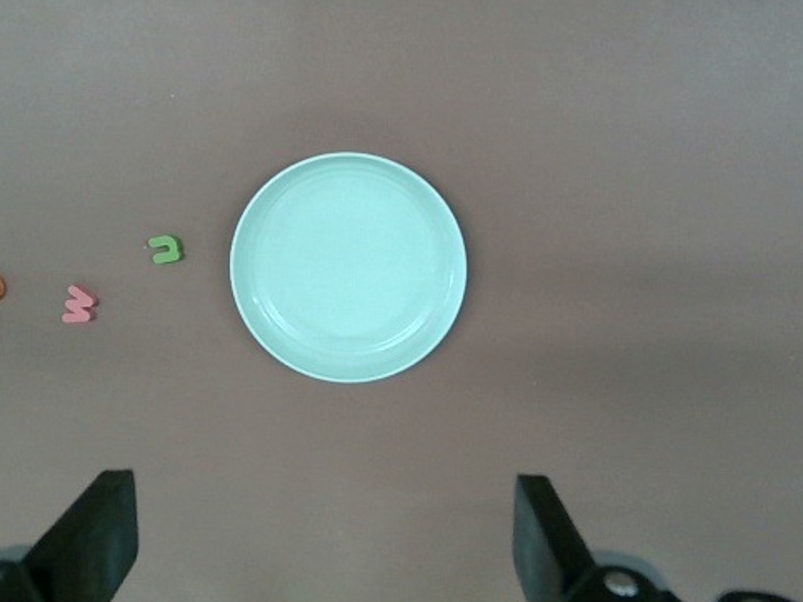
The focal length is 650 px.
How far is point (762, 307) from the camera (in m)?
0.56
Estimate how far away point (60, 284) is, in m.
0.58
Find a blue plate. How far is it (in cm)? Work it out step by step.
Pixel: (349, 252)
Opposite edges: (230, 267), (465, 267)
Size in pixels = 465 − 230 = 235 px
True size ≈ 19.7 cm
Distance from the camera = focal length × true size ÷ size in pixels = 650 × 19.7 ÷ 235 = 54.5 cm
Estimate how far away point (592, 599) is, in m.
0.10
